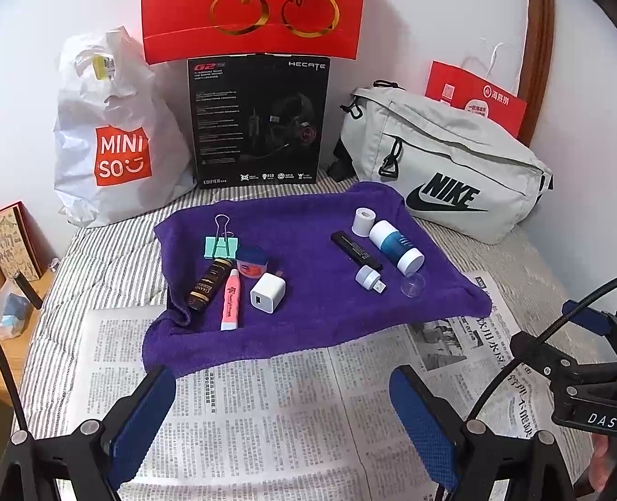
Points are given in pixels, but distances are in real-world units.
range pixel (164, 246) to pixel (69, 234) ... 463mm.
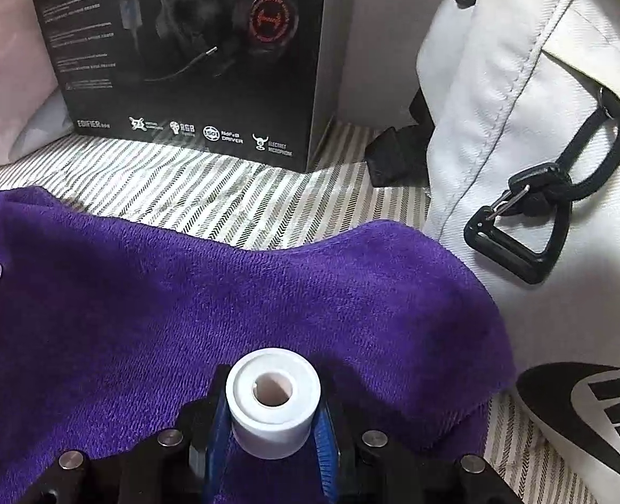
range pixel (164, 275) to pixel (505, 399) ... 168mm.
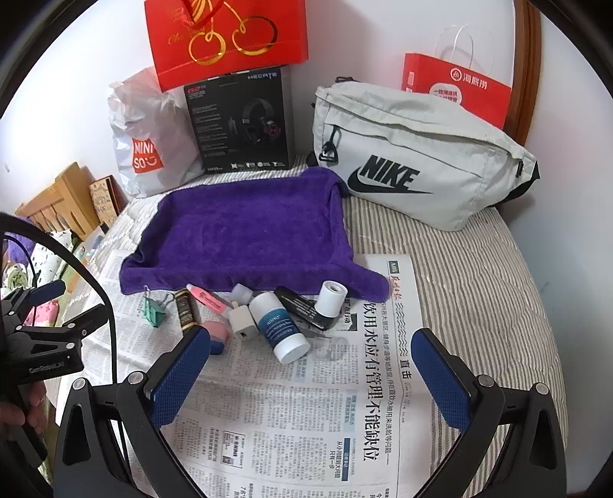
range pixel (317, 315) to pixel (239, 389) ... 120mm.
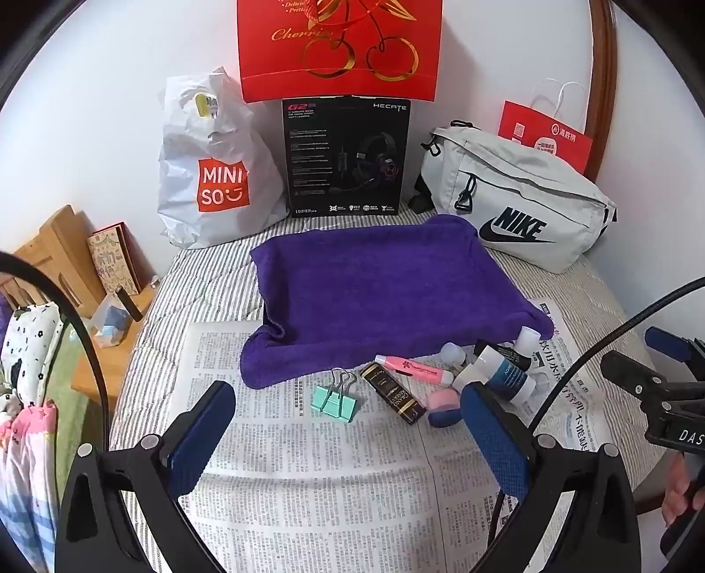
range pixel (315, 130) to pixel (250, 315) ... 309mm.
